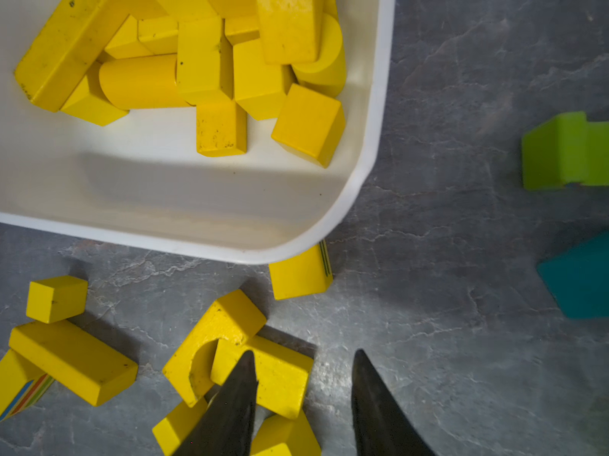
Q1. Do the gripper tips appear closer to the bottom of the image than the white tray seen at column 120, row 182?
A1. yes

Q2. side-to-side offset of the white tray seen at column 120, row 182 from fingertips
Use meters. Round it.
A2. 0.14 to the left

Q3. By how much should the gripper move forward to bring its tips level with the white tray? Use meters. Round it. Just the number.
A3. 0.13

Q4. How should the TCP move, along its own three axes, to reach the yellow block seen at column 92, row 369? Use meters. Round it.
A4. 0.14 to the left, 0.08 down, 0.05 forward

